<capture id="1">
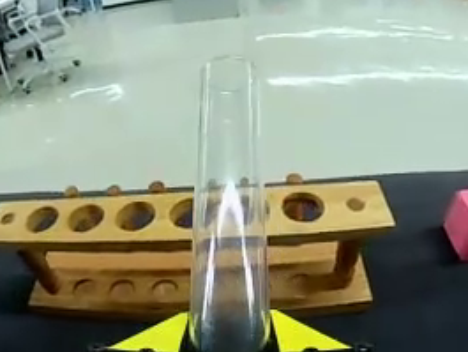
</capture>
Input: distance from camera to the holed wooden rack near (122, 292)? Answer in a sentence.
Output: It's about 24.0 centimeters away.
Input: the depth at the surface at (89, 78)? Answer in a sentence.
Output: The depth is 265.1 centimeters.
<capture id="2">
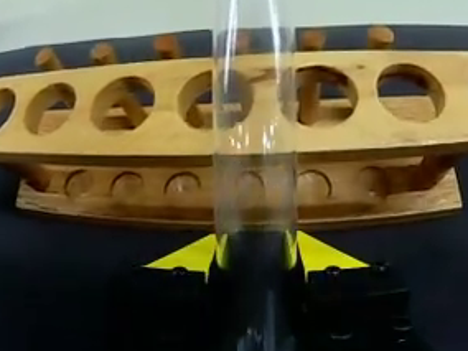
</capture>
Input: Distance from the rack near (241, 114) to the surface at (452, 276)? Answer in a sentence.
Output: I'd say 13.3 centimeters.
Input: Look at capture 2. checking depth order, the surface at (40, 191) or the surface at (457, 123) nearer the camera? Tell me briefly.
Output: the surface at (457, 123)
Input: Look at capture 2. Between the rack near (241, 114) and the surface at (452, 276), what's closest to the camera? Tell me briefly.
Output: The rack near (241, 114).
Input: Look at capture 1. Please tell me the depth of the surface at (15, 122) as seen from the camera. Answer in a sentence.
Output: The depth is 222.3 centimeters.
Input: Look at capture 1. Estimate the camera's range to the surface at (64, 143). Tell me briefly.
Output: 194.3 centimeters.
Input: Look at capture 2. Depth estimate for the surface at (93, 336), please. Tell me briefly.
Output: Approximately 15.2 centimeters.
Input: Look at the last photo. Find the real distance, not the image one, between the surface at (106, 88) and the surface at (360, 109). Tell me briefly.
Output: Just about 8.0 centimeters.
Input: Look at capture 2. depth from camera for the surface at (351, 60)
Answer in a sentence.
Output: Its depth is about 9.8 centimeters.
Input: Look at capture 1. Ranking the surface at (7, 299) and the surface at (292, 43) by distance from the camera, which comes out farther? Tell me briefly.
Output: Probably the surface at (292, 43).
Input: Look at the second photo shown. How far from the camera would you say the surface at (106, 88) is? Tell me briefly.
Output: 10.8 centimeters or so.
